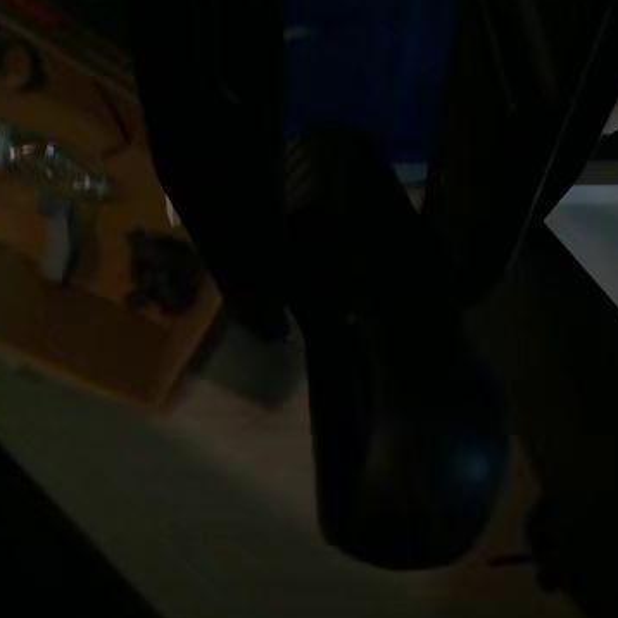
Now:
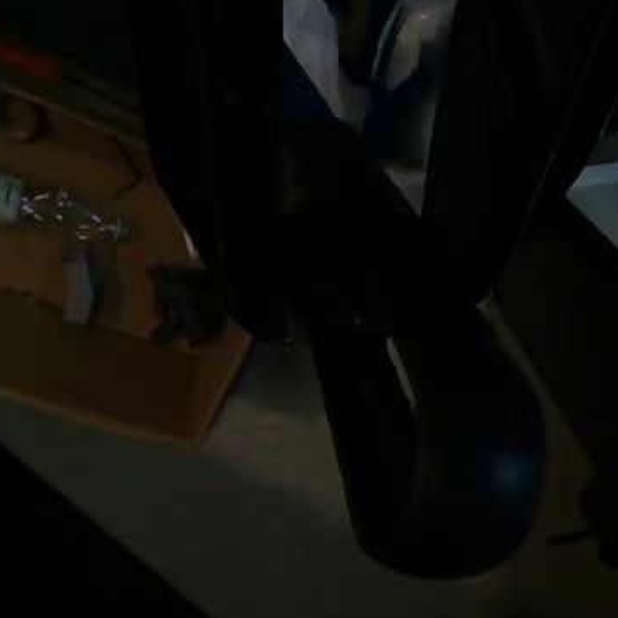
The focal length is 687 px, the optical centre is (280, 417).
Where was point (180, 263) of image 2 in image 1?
[160, 229]
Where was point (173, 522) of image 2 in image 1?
[123, 498]
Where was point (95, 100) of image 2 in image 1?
[93, 53]
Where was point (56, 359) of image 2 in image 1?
[23, 311]
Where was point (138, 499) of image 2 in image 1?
[91, 471]
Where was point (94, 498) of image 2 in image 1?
[46, 464]
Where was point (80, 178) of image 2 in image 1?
[70, 135]
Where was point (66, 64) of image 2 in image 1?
[69, 18]
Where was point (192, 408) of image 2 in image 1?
[154, 376]
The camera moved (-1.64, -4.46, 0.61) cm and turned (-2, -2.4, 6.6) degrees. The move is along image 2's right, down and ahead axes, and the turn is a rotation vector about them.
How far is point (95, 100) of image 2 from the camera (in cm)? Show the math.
Same point in image 1: (93, 53)
Lens distortion: small
Corrected for the turn = (93, 53) rotated by (2, 2.4, -6.6) degrees = (78, 49)
Disparity in y = 49 − 100 = -51 px
Pixels from centre = 49 − 417 = -368 px
Depth = (focal length × move down − pixels from centre × move ahead) / disparity = (687 × (-4.46) − (-368) × 0.61) / (-51) = (-3064.02 − (-224.48)) / (-51) = -2839.54 / (-51) = 55.7 cm
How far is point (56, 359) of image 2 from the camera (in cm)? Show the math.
Same point in image 1: (23, 311)
Lens distortion: small
Corrected for the turn = (23, 311) rotated by (2, 2.4, -6.6) degrees = (42, 317)
Disparity in y = 317 − 359 = -42 px
Pixels from centre = 317 − 417 = -100 px
Depth = (focal length × move down − pixels from centre × move ahead) / disparity = (687 × (-4.46) − (-100) × 0.61) / (-42) = (-3064.02 − (-61)) / (-42) = -3003.02 / (-42) = 71.5 cm
